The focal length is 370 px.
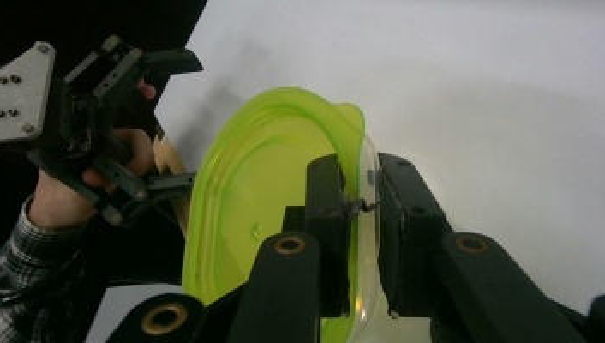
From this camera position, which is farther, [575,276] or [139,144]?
[139,144]

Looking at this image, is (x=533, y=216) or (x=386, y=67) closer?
(x=533, y=216)

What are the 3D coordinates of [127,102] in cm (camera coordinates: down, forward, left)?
(-5.3, 29.1, 13.3)

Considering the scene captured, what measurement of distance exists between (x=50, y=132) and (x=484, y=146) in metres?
0.249

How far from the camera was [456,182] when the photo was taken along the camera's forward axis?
15.1 cm

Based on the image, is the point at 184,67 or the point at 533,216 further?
the point at 184,67

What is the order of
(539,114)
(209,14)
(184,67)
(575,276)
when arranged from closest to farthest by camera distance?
1. (575,276)
2. (539,114)
3. (184,67)
4. (209,14)

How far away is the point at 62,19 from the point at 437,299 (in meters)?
1.150

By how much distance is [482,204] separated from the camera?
5.52 inches

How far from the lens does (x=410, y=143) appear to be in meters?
0.174

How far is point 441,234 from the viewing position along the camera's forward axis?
7.7cm

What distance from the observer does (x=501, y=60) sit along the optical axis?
149 millimetres

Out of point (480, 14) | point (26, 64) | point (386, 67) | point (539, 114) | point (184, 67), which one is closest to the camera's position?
point (539, 114)

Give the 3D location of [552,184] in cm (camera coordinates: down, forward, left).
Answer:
(0.5, 12.3, -8.7)

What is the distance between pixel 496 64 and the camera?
0.494 feet

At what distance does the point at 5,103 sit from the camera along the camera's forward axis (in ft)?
0.738

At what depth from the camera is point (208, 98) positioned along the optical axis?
1.215 ft

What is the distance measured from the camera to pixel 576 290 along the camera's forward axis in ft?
0.364

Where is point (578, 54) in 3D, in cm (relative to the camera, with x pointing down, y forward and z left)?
(-4.2, 12.7, -10.0)

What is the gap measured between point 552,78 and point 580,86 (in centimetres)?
1.0

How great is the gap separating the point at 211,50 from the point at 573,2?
0.339 m
